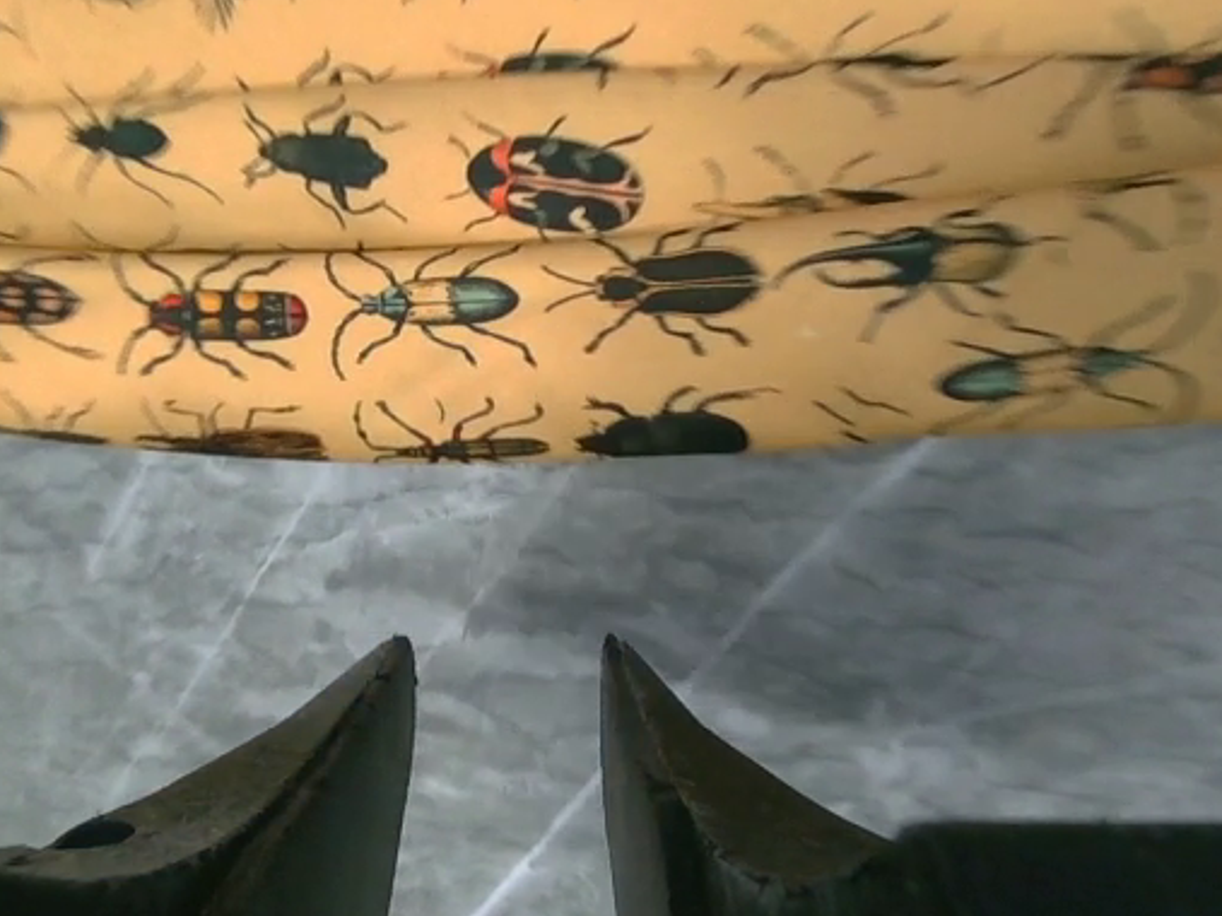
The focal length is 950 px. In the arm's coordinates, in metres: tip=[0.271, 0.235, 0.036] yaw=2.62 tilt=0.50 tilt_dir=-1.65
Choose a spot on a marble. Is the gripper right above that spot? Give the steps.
Marble: pixel (6, 632)
Spot straight below the gripper: (538, 598)
Offset right in the picture ≈ -0.117 m
Offset up in the picture ≈ -0.021 m
Picture right, in the arm's axes = (cos(yaw), sin(yaw)) = (cos(2.62), sin(2.62)) = (-0.867, 0.498)
Picture up, in the arm's axes = (-sin(yaw), cos(yaw)) = (-0.498, -0.867)
Move = offset right · picture right + offset up · picture up = -0.117 · (-0.867, 0.498) + (-0.021) · (-0.498, -0.867) = (0.112, -0.040) m
New position = tip + move = (0.271, 0.235) + (0.112, -0.040) = (0.383, 0.195) m
Length of the move = √(0.112² + (-0.040)²) = 0.119 m
Lined up (within 0.02 m)? 0.119 ≥ 0.02, so no
